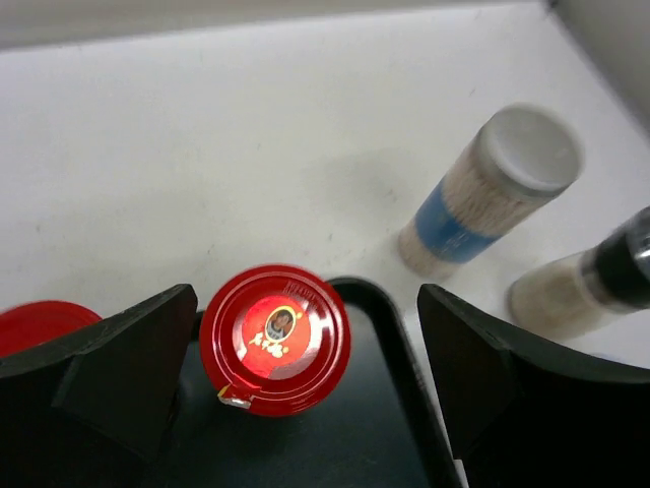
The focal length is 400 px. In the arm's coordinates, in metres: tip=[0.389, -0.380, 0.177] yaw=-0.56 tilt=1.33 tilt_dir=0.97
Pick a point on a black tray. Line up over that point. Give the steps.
Black tray: at (381, 417)
Where the gripper would land: (296, 315)
Gap right in the image ≈ 0.080 m
Gap up in the image ≈ -0.036 m
Image right, in the arm's axes = (cos(yaw), sin(yaw)) = (cos(-0.56), sin(-0.56)) = (0.847, -0.531)
Image up, in the arm's axes = (-sin(yaw), cos(yaw)) = (0.531, 0.847)
Move = gap right × image right + gap up × image up = 0.080 × (0.847, -0.531) + (-0.036) × (0.531, 0.847) = (0.049, -0.073) m
Target = tip + move = (0.389, -0.380) + (0.049, -0.073) = (0.438, -0.453) m
Distance to move = √(0.049² + (-0.073)²) = 0.088 m
Lined up to begin with (within 0.02 m)? 0.088 ≥ 0.02, so no
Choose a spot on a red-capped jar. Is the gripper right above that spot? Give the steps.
Red-capped jar: at (275, 339)
Where the gripper would land: (296, 315)
Gap right in the image ≈ -0.008 m
Gap up in the image ≈ -0.011 m
Image right, in the arm's axes = (cos(yaw), sin(yaw)) = (cos(-0.56), sin(-0.56)) = (0.847, -0.531)
Image up, in the arm's axes = (-sin(yaw), cos(yaw)) = (0.531, 0.847)
Move = gap right × image right + gap up × image up = -0.008 × (0.847, -0.531) + (-0.011) × (0.531, 0.847) = (-0.013, -0.005) m
Target = tip + move = (0.389, -0.380) + (-0.013, -0.005) = (0.376, -0.385) m
Distance to move = √((-0.013)² + (-0.005)²) = 0.014 m
Lined up (within 0.02 m)? 0.014 < 0.02, so yes
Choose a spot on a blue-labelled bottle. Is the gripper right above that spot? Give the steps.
Blue-labelled bottle: at (493, 193)
Where the gripper would land: (296, 315)
Gap right in the image ≈ 0.112 m
Gap up in the image ≈ 0.077 m
Image right, in the arm's axes = (cos(yaw), sin(yaw)) = (cos(-0.56), sin(-0.56)) = (0.847, -0.531)
Image up, in the arm's axes = (-sin(yaw), cos(yaw)) = (0.531, 0.847)
Move = gap right × image right + gap up × image up = 0.112 × (0.847, -0.531) + 0.077 × (0.531, 0.847) = (0.136, 0.006) m
Target = tip + move = (0.389, -0.380) + (0.136, 0.006) = (0.525, -0.374) m
Distance to move = √(0.136² + 0.006²) = 0.136 m
Lined up (within 0.02 m)? 0.136 ≥ 0.02, so no
